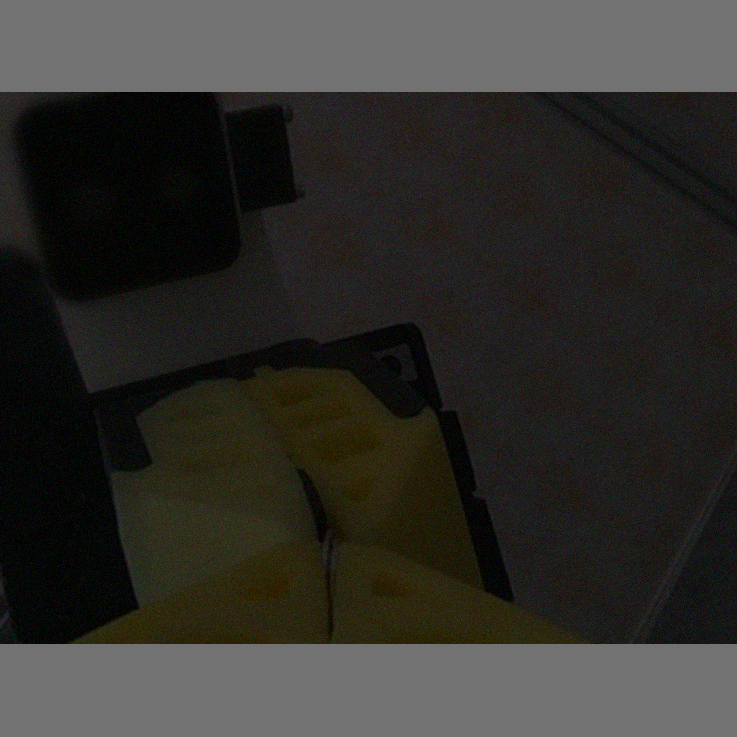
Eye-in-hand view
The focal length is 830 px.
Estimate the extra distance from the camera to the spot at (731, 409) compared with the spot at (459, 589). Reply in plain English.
The gap is 76.9cm.

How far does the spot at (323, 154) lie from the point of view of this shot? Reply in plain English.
Roughly 78.8cm from the viewpoint.

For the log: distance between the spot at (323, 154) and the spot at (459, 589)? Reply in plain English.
My estimate is 74.4cm.

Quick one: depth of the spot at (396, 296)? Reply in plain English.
79.9cm, roughly.

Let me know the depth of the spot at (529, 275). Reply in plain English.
Around 81.9cm.

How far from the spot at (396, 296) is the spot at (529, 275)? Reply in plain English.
It comes to 13.6cm.

